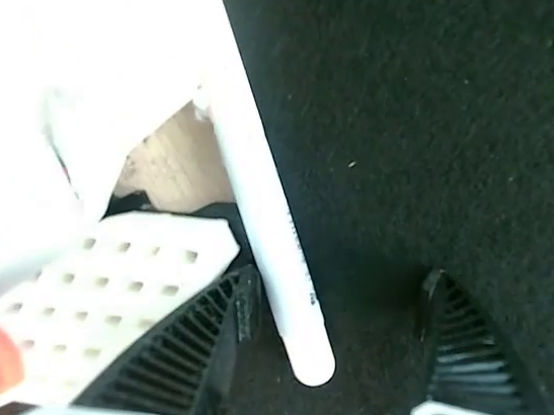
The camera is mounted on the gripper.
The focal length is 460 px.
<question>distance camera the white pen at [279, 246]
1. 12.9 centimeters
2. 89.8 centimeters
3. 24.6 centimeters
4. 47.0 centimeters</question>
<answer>1</answer>
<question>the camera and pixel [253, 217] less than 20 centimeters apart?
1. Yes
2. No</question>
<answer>1</answer>
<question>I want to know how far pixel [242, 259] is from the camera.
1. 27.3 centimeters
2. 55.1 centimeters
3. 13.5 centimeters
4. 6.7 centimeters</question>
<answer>3</answer>
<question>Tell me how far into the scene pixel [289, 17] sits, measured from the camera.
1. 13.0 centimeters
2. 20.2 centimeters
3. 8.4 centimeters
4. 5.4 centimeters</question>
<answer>1</answer>
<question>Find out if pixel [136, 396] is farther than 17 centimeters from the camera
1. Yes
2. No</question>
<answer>2</answer>
